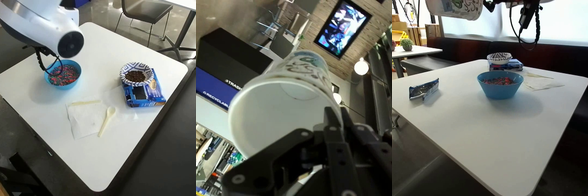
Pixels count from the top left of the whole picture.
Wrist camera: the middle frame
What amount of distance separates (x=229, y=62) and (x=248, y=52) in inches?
9.43

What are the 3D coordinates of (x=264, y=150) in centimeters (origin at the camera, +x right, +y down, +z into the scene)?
(-1.5, 2.7, 10.3)

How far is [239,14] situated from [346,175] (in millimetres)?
2736

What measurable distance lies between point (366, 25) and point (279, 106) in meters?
4.027

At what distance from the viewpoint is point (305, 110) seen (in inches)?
8.99

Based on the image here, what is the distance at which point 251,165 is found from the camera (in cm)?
9.2

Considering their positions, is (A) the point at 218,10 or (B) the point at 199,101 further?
(B) the point at 199,101

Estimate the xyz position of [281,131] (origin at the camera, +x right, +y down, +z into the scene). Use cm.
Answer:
(-1.3, 3.5, 20.9)

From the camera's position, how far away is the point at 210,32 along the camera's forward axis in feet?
7.041

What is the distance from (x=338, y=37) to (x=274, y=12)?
51.87 inches

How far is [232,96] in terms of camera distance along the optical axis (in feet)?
7.648

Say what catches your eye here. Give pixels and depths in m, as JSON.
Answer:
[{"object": "cup", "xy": [277, 111], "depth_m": 0.217}]

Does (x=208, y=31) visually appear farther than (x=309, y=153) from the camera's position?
Yes

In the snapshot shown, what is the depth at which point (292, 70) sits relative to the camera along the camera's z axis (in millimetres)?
154

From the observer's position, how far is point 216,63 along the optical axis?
83.07 inches

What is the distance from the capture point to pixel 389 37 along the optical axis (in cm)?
363.2

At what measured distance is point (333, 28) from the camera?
3.860 m

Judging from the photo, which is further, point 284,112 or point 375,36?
point 375,36
